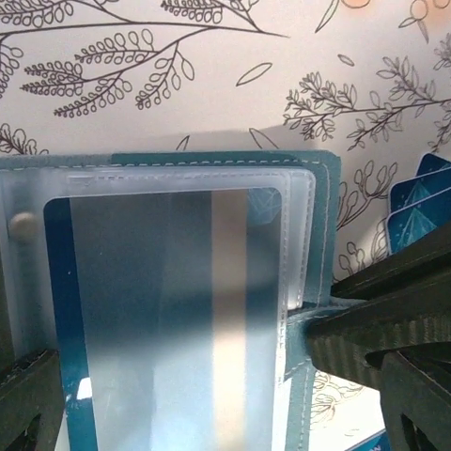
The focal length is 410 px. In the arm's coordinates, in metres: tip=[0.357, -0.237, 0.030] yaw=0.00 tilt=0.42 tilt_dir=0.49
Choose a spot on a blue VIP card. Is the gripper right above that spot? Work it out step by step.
Blue VIP card: at (163, 258)
Where the gripper would land: (208, 348)
Error right in the picture: about -0.010 m
Error up in the picture: about 0.025 m
Picture right, in the arm's axes = (cos(yaw), sin(yaw)) = (cos(0.00), sin(0.00)) = (1.000, 0.000)
Picture up, in the arm's axes = (-sin(yaw), cos(yaw)) = (0.000, 1.000)
Move = error right * picture right + error up * picture up = -0.010 * (1.000, 0.000) + 0.025 * (0.000, 1.000) = (-0.010, 0.025) m
New position = tip + move = (0.357, -0.237) + (-0.010, 0.025) = (0.347, -0.212) m
Distance to move = sqrt((-0.010)^2 + 0.025^2) = 0.027 m
Lined up (within 0.02 m)? 0.027 >= 0.02, so no
